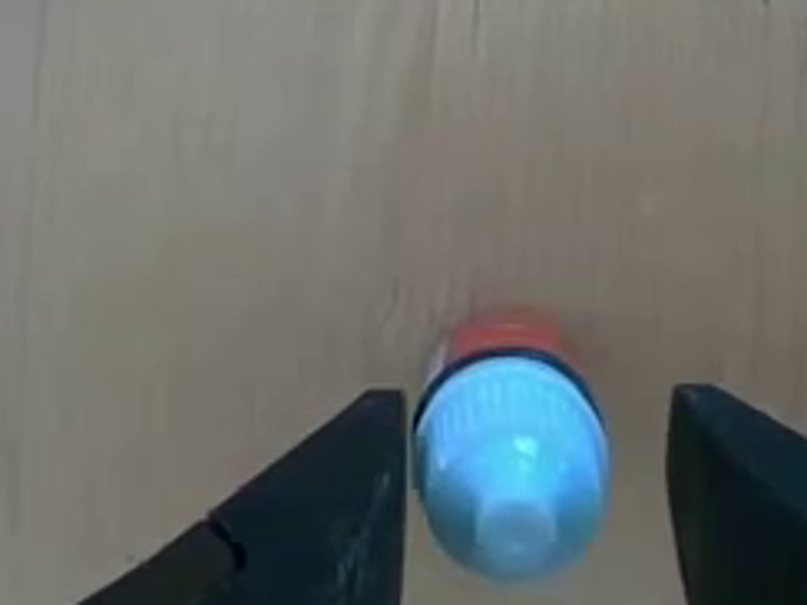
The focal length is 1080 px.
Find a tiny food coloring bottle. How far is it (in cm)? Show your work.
Pixel: (507, 464)
Endpoints: (415, 447), (610, 447)
Span in the image = 610 - 415 = 195 px
Real span: about 1.7 cm
Depth = focal length * real span / span in the image = 1080 * 1.7 / 195 = 9.4 cm
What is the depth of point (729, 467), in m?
0.087
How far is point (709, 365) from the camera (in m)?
0.124
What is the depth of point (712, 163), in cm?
12.3
